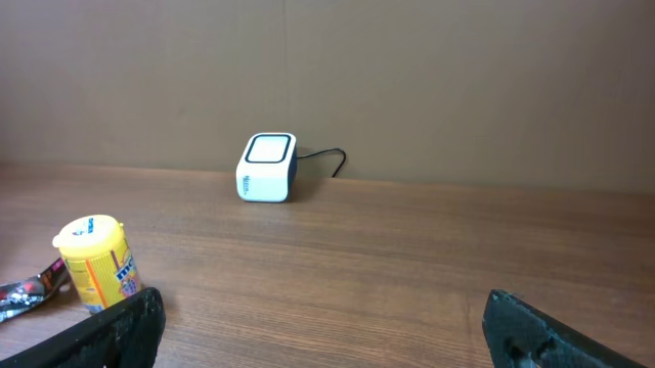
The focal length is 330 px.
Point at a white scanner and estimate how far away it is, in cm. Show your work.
Location: (267, 167)
Endpoints: (236, 167), (296, 167)
Apparent size = 296 - 236 = 60 px
True size ≈ 10.0 cm
Distance = focal length * true size / apparent size = 330 * 10.0 / 60 = 55.0 cm
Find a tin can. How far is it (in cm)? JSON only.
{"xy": [89, 241], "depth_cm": 31.5}
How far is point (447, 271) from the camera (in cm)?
39.5
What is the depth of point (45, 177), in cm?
71.4
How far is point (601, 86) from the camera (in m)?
0.518
